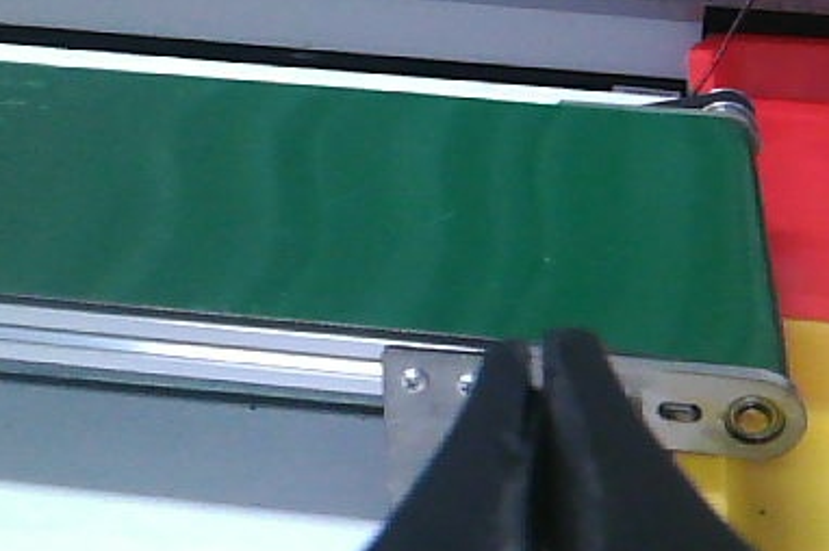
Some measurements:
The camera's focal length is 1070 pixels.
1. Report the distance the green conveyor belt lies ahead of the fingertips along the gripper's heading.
22.9 cm
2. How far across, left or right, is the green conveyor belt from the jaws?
14.4 cm left
